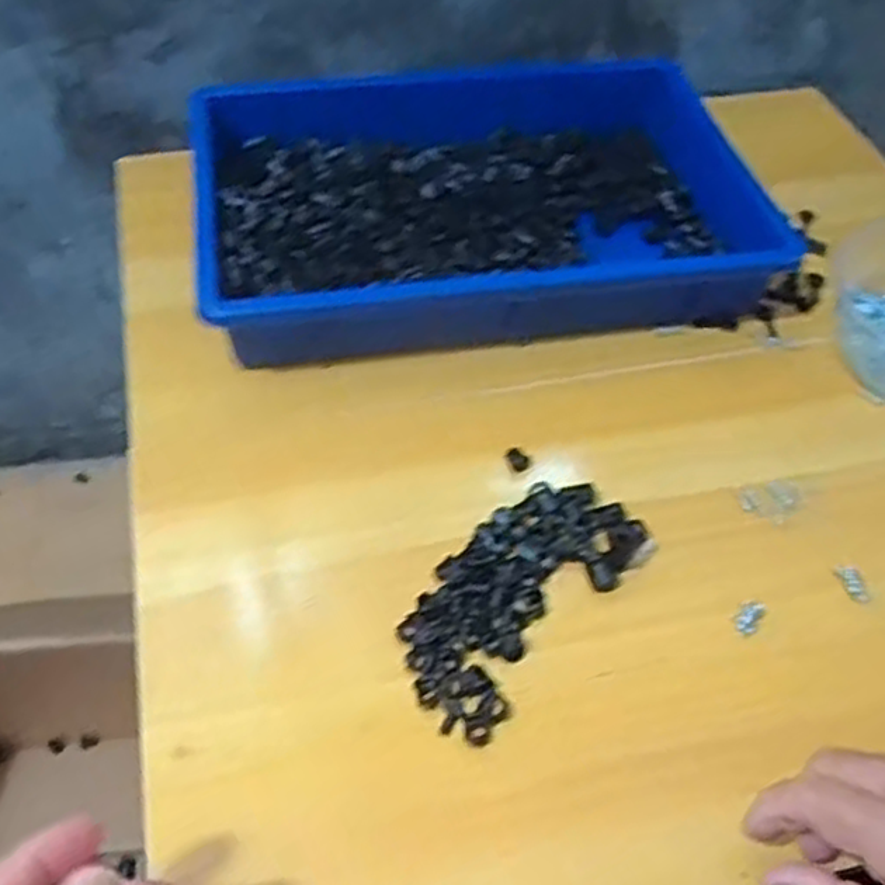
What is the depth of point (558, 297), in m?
0.60
